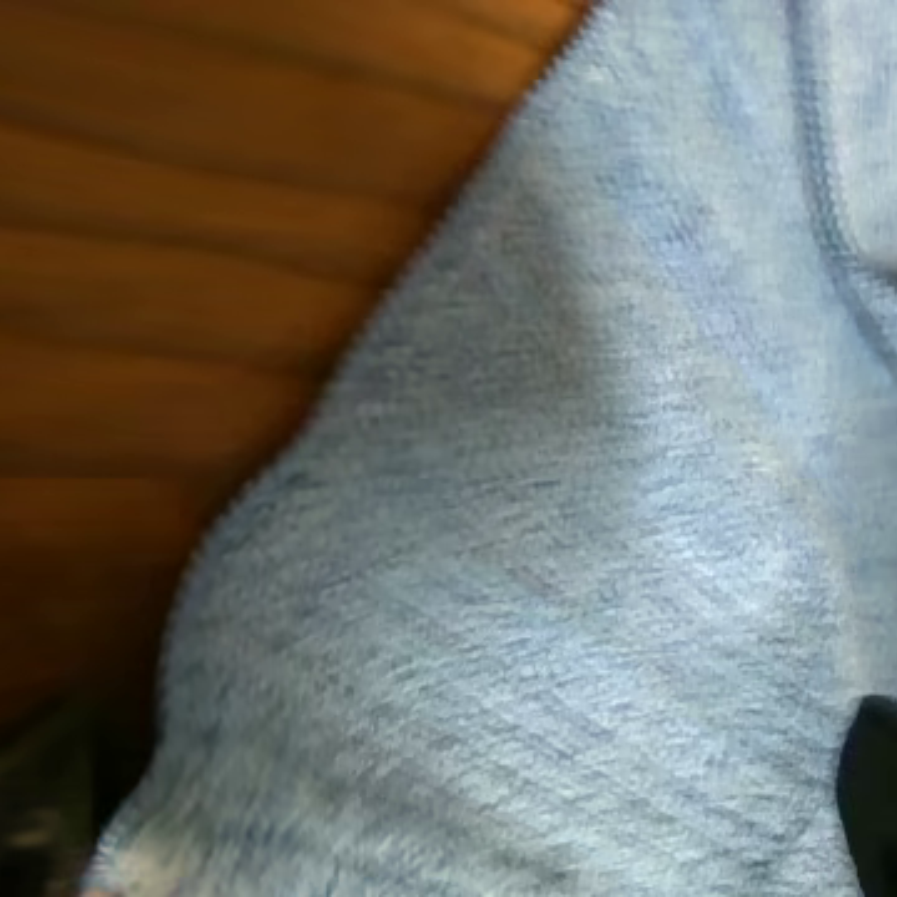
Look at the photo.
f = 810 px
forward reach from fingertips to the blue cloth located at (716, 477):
6.5 centimetres.
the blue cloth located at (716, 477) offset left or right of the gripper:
4.8 centimetres to the right.
